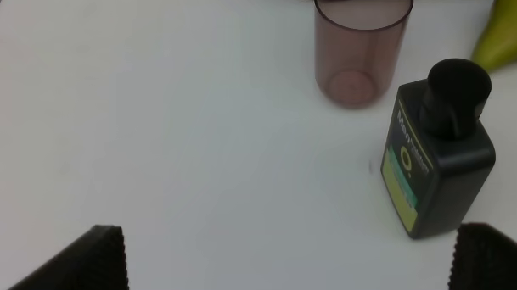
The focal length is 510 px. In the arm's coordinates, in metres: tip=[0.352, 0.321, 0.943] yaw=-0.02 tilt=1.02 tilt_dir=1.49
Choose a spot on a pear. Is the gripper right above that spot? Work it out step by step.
Pear: pixel (513, 24)
Where the gripper would land: below the image
Error right in the image ≈ 0.197 m
Error up in the image ≈ 0.239 m
Image right, in the arm's axes = (cos(yaw), sin(yaw)) = (cos(-0.02), sin(-0.02)) = (1.000, -0.020)
Image up, in the arm's axes = (-sin(yaw), cos(yaw)) = (0.020, 1.000)
Move = error right × image right + error up × image up = 0.197 × (1.000, -0.020) + 0.239 × (0.020, 1.000) = (0.202, 0.235) m
New position = tip + move = (0.352, 0.321) + (0.202, 0.235) = (0.554, 0.556) m
Distance to move = √(0.202² + 0.235²) = 0.310 m
Lined up (within 0.02 m)? 0.310 ≥ 0.02, so no
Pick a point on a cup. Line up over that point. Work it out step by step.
Cup: pixel (363, 36)
Where the gripper would land: below the image
Error right in the image ≈ 0.068 m
Error up in the image ≈ 0.188 m
Image right, in the arm's axes = (cos(yaw), sin(yaw)) = (cos(-0.02), sin(-0.02)) = (1.000, -0.020)
Image up, in the arm's axes = (-sin(yaw), cos(yaw)) = (0.020, 1.000)
Move = error right × image right + error up × image up = 0.068 × (1.000, -0.020) + 0.188 × (0.020, 1.000) = (0.072, 0.187) m
New position = tip + move = (0.352, 0.321) + (0.072, 0.187) = (0.424, 0.508) m
Distance to move = √(0.072² + 0.187²) = 0.200 m
Lined up to begin with (within 0.02 m)? 0.200 ≥ 0.02, so no
